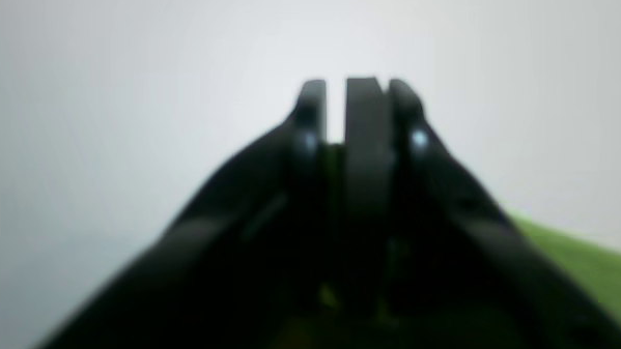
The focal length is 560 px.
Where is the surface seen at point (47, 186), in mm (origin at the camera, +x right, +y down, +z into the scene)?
(-82, 4, 182)

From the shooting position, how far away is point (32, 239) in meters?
0.18

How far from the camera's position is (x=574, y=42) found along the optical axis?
20.9 cm

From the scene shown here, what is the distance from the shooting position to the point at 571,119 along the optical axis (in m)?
0.20

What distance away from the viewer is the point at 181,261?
7.2 cm

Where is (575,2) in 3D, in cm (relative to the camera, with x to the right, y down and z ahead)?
(10.6, -6.8, 21.5)

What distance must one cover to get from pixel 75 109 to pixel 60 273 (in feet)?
0.18

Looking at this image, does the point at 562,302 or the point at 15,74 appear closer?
the point at 562,302

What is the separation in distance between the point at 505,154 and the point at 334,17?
0.08 m

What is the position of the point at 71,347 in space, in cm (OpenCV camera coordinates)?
(-2.5, 1.8, 6.1)

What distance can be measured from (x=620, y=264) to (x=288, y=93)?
0.415 feet

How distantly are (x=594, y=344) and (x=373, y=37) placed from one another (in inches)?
6.33

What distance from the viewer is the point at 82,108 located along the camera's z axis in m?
0.19

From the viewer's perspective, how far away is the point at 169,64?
0.649ft

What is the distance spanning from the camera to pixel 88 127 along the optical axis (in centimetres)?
18.9

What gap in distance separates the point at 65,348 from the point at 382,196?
0.06 m

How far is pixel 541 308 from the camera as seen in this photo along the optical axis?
0.07m

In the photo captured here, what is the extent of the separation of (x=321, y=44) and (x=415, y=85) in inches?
1.45

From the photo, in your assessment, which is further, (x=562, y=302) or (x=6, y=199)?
(x=6, y=199)

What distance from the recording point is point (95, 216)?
0.18m

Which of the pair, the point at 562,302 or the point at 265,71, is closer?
the point at 562,302
